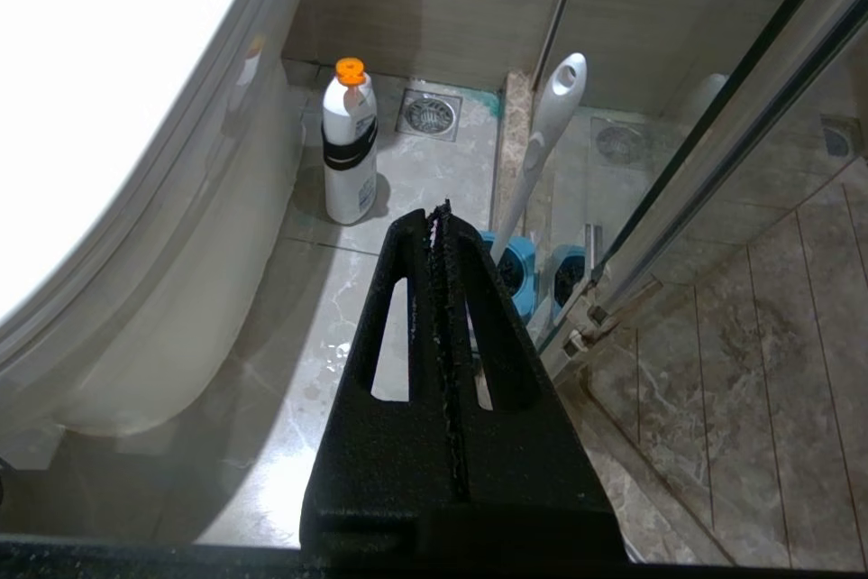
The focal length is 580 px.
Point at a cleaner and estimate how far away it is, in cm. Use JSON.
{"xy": [349, 145], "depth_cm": 70.3}
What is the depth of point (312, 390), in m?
0.73
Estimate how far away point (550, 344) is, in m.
0.53
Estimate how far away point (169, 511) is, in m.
0.66
